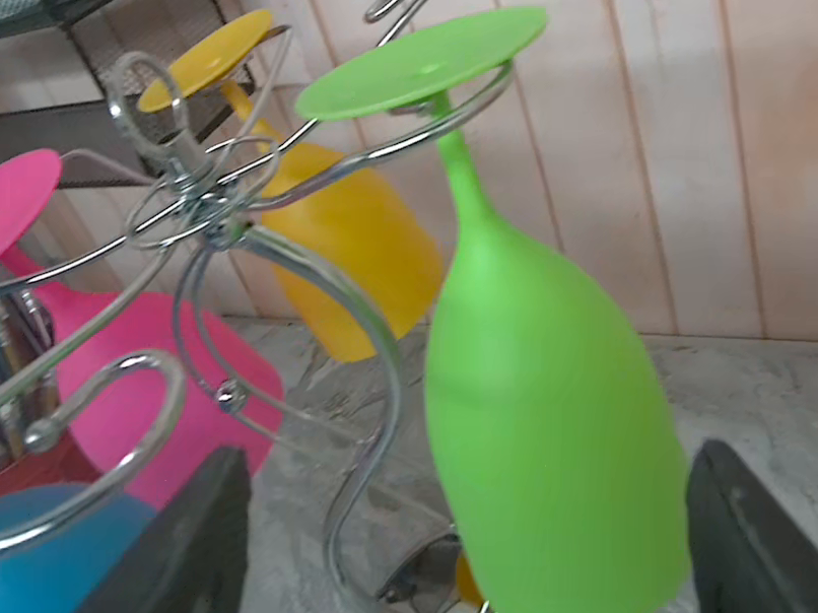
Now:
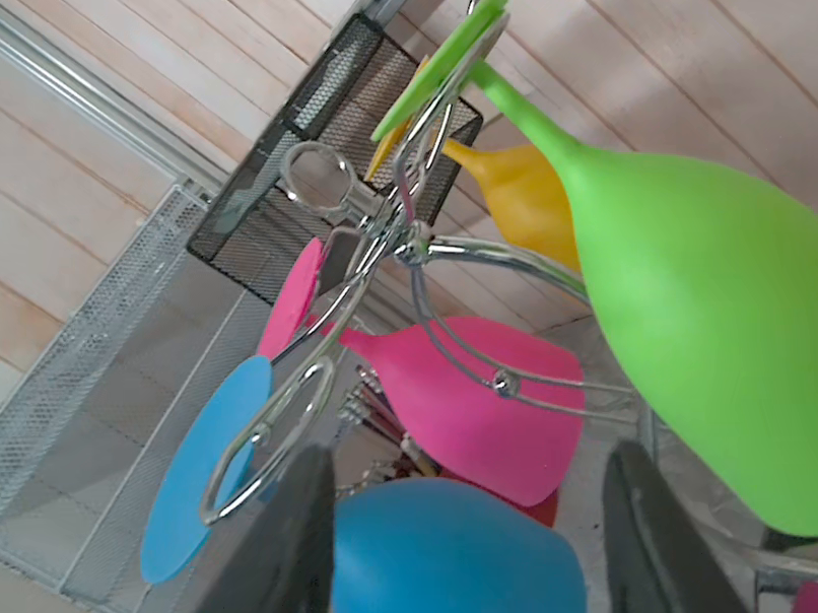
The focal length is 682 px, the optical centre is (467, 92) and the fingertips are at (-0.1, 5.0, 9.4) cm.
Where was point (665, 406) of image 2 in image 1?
[458, 489]
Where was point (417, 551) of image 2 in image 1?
[82, 577]
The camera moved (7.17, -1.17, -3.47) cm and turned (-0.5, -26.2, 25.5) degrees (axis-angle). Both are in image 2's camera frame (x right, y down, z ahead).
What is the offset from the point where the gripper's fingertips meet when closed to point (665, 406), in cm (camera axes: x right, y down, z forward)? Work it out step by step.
Same point in image 1: (458, 489)
Lens distortion: small
With the camera's turn undone = (458, 489) rotated by (0.5, 26.2, -25.5) degrees = (993, 432)
Parallax in x = 993 − 665 = 328 px
Pixels from centre = 993 − 467 = 526 px
Depth = (focal length × move right − pixels from centre × move ahead) ÷ parallax = (682 × 7.17 − 526 × (-3.47)) ÷ 328 = (4889.94 − (-1825.22)) ÷ 328 = 6715.16 ÷ 328 = 20.5 cm
Right of the camera ≈ 6.0 cm
Down from the camera ≈ 8.9 cm
Offset = (right, down, depth) − fingertips = (6.0, 8.9, 20.5) − (-0.1, 5.0, 9.4) = (6.1, 3.9, 11.1) cm
Between the fingers? no
